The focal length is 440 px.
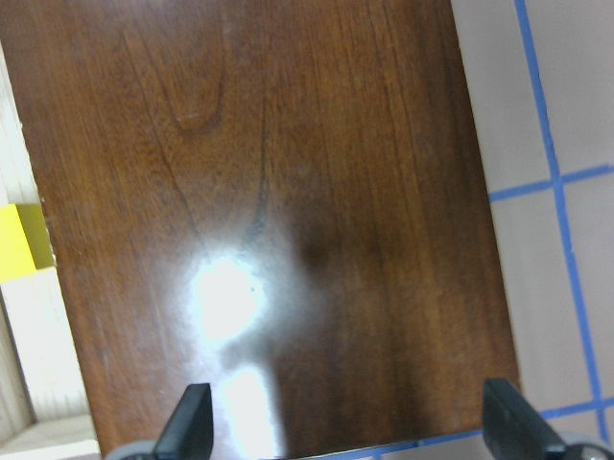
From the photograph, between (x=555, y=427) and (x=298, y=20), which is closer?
(x=298, y=20)

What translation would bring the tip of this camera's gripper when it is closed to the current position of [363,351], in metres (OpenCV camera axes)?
(0.018, 0.012, 0.095)

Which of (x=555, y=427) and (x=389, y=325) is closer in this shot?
(x=389, y=325)

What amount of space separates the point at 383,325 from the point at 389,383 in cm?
3.4

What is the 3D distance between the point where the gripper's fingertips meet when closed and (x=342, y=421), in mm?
112

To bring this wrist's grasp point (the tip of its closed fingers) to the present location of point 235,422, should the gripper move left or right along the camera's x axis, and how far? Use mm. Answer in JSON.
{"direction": "left", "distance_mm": 56}

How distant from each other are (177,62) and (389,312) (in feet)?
0.61

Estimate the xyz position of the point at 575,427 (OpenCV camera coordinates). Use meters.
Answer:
(0.287, 0.217, 0.481)

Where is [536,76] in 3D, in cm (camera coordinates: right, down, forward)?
(23.3, -15.9, 45.8)

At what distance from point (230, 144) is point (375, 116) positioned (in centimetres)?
8.3

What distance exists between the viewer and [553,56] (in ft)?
1.50

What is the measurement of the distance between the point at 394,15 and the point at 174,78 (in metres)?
0.13

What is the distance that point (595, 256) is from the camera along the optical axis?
46.7cm

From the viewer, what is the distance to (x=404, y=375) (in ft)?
0.84

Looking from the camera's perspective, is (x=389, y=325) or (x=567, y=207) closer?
(x=389, y=325)

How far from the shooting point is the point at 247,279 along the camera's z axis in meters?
0.26

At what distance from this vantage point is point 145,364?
26.0 centimetres

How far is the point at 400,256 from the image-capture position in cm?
25.2

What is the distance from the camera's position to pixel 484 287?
25.2 cm

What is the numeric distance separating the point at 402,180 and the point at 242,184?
91 mm

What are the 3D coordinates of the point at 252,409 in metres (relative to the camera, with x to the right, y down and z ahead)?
(-0.034, 0.106, 0.260)

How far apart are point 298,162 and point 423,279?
9.7 centimetres

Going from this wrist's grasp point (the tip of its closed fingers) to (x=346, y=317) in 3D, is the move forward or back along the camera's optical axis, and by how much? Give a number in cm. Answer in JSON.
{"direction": "forward", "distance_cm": 9.5}

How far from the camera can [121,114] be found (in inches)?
9.93

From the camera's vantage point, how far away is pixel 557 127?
0.46m
